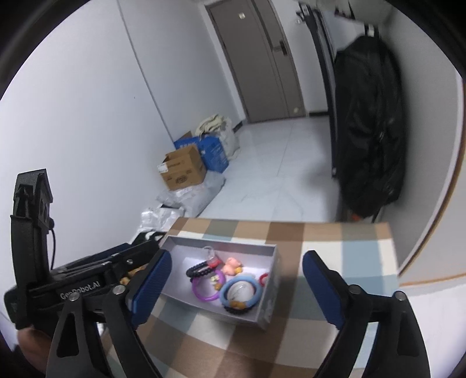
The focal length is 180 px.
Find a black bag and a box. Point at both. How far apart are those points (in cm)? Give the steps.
Black bag: pixel (371, 135), depth: about 26.1 cm
Box: pixel (182, 169), depth: about 108.7 cm
Difference across the image: about 61.7 cm
Depth difference = 108.7 - 26.1 = 82.6 cm
Distance = sqrt(difference across the image^2 + depth difference^2) = sqrt(61.7^2 + 82.6^2) = 103.1 cm
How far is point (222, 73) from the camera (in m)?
1.896
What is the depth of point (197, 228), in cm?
36.6
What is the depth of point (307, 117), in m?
2.036
